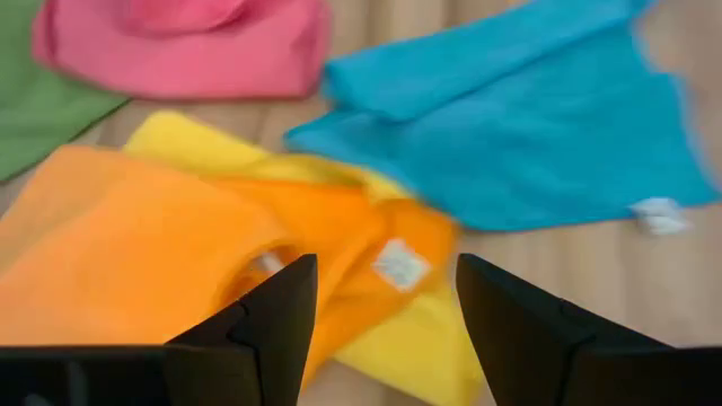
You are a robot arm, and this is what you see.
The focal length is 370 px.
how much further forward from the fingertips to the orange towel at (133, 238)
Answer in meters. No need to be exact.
0.10
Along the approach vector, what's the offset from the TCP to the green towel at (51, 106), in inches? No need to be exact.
9
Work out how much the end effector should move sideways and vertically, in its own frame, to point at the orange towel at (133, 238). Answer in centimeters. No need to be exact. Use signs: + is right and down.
-15, 4
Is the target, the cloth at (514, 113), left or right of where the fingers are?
right
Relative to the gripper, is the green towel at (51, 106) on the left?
yes
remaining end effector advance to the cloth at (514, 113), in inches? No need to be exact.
7
